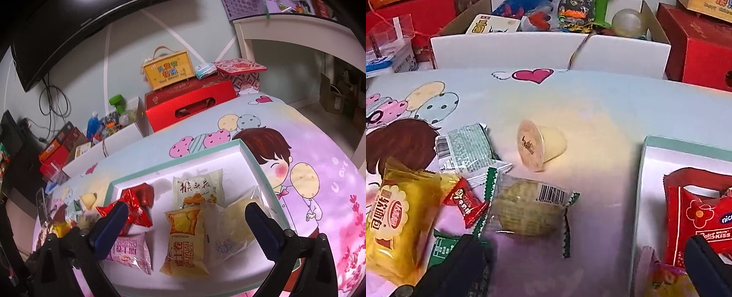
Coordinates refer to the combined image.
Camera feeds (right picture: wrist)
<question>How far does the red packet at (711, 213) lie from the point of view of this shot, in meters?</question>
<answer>I'd estimate 0.140 meters.</answer>
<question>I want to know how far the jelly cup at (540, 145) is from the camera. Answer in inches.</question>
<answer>9.0 inches, roughly.</answer>
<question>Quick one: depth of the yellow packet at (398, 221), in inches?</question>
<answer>The camera is 6.5 inches from the yellow packet at (398, 221).</answer>
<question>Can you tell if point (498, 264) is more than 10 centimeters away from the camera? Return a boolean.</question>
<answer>True</answer>
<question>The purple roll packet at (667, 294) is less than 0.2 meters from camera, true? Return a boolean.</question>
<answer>True</answer>
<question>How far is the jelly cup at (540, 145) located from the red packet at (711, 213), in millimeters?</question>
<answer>148 millimeters</answer>
